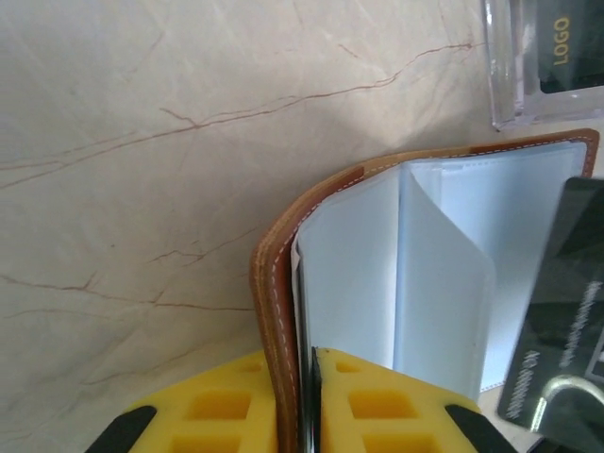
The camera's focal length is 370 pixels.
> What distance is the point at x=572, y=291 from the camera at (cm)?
10.3 cm.
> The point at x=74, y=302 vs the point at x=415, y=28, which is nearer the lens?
The point at x=74, y=302.
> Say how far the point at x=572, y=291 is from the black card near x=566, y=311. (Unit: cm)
0.7 cm.
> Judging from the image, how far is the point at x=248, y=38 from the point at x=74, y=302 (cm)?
6.5 cm.
